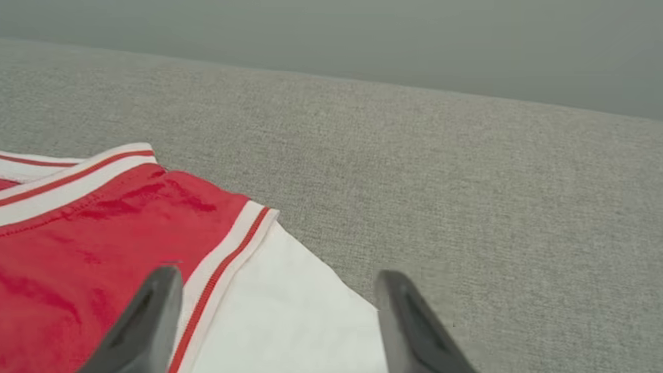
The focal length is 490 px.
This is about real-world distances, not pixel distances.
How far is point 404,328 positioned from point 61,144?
9.57 inches

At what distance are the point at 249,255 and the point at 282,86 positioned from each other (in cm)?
15.9

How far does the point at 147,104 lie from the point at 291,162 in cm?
10.5

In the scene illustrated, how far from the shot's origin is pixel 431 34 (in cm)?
51.8

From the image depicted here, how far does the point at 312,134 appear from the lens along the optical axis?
0.297 metres

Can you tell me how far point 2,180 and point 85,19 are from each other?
418 mm

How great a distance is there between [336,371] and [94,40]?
564mm

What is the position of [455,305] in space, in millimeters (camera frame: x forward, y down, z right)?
(214, 51, 52)

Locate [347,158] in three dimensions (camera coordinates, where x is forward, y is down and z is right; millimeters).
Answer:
(281, -15, 8)

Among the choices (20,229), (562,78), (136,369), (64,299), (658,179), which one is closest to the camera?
(136,369)

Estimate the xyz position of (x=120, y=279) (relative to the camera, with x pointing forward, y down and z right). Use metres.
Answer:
(0.192, 0.038, -0.087)

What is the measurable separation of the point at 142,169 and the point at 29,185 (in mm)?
56

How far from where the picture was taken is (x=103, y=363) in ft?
0.239

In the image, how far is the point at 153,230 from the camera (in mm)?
217

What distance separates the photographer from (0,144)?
257mm

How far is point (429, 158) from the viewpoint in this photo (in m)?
0.289

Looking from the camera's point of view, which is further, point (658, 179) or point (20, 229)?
point (658, 179)

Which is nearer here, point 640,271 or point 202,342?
point 202,342

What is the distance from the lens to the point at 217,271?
0.667ft

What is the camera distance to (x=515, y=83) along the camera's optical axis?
21.18 inches

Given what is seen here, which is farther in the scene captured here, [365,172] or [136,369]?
[365,172]

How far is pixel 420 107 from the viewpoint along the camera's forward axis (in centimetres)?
33.3

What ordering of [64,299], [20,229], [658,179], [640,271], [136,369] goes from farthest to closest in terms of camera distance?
[658,179], [640,271], [20,229], [64,299], [136,369]
